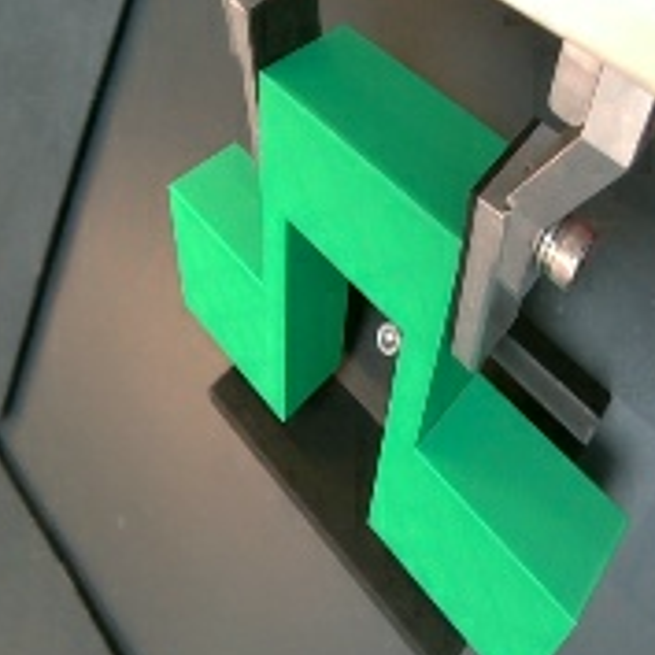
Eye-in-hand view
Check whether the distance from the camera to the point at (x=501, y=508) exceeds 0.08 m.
yes
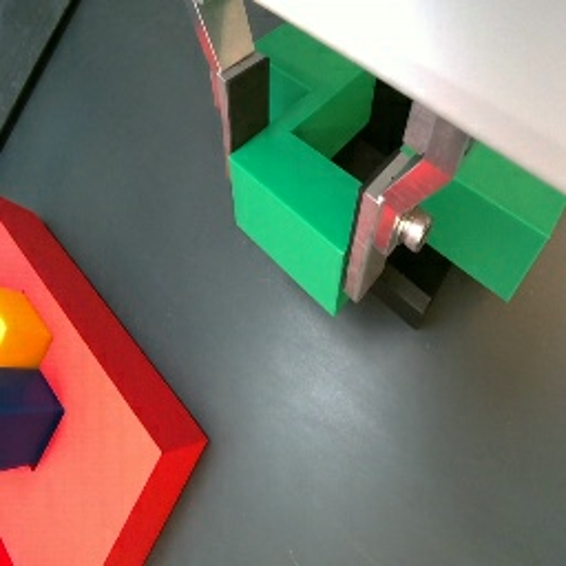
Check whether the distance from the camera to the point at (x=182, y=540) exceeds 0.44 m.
no
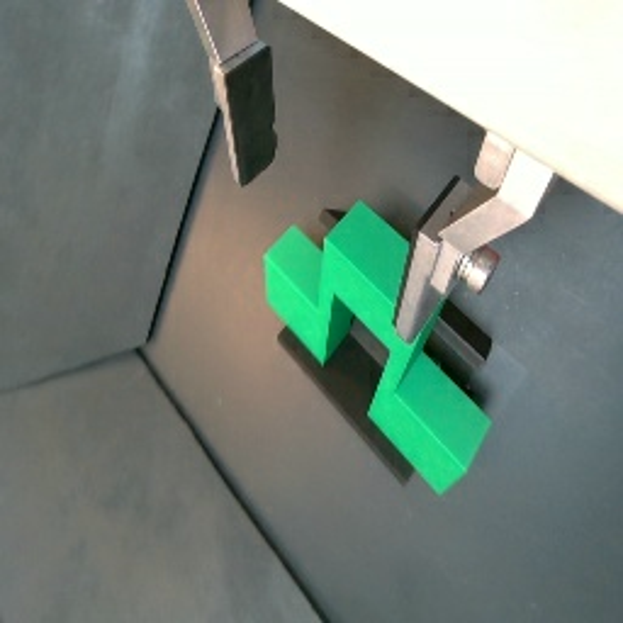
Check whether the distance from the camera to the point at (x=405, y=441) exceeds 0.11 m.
yes
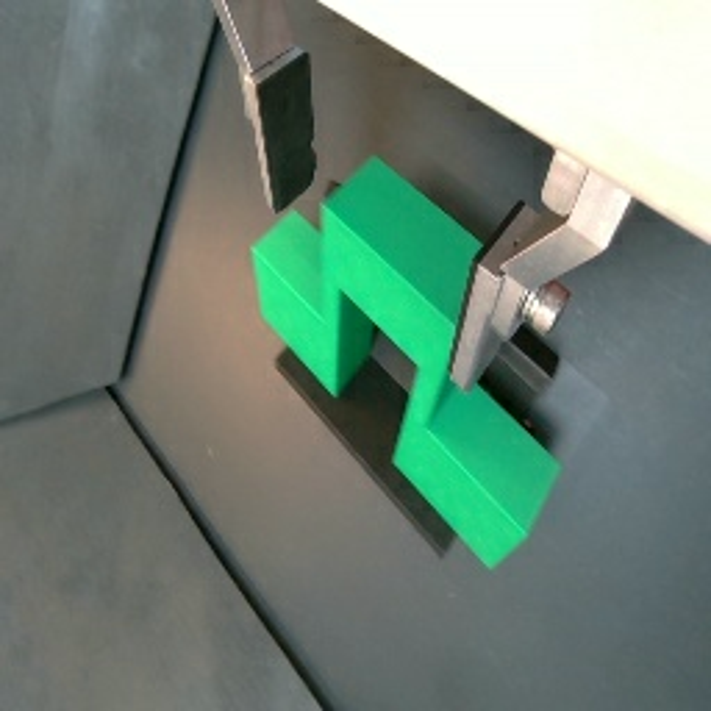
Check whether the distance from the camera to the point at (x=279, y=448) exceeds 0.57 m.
no
